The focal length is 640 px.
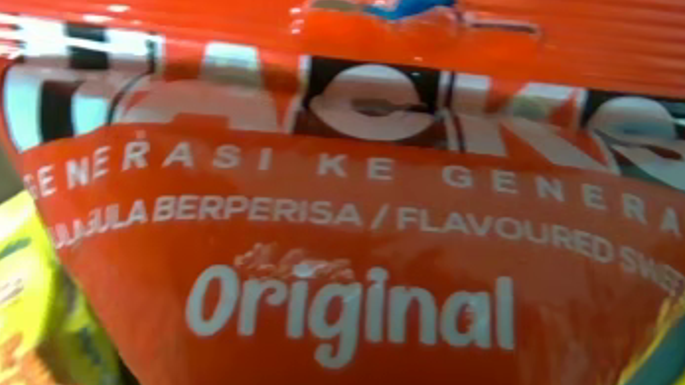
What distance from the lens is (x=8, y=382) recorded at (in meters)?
0.268

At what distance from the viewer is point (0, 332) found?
0.896ft

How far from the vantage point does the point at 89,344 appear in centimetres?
27.9

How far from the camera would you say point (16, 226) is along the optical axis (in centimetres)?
28.7

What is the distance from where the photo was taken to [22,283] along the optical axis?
27.7 centimetres

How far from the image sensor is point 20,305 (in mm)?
274

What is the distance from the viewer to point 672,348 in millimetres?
207
